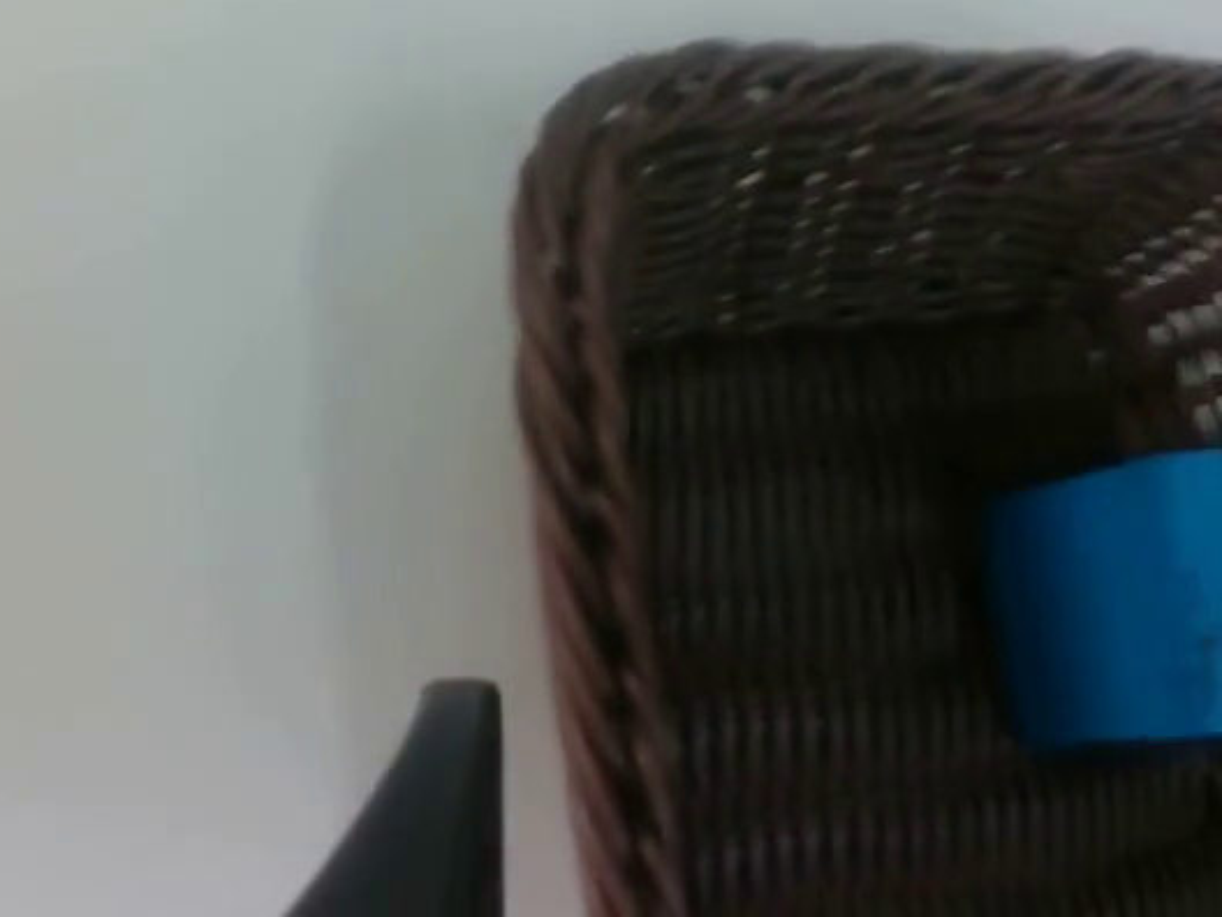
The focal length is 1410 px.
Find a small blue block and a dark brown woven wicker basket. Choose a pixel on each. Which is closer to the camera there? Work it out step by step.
Small blue block: at (1100, 559), depth ~ 26.7 cm
Dark brown woven wicker basket: at (855, 292), depth ~ 30.1 cm
Compare the depths: 26.7 < 30.1
Answer: small blue block
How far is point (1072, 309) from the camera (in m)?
0.33
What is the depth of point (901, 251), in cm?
29.4
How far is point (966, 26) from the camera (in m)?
0.35
